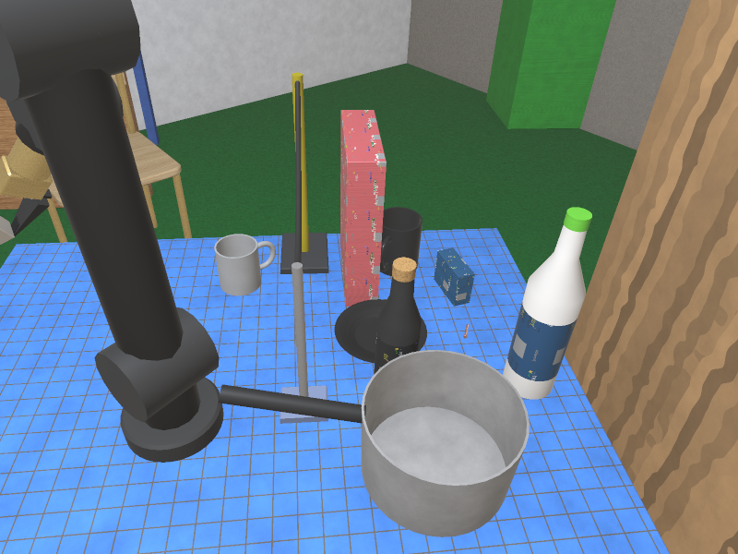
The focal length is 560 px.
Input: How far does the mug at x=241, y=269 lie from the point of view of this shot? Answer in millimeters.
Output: around 967 mm
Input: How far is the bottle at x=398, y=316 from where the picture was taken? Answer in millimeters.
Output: around 732 mm
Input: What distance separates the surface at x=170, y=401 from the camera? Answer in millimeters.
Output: around 685 mm
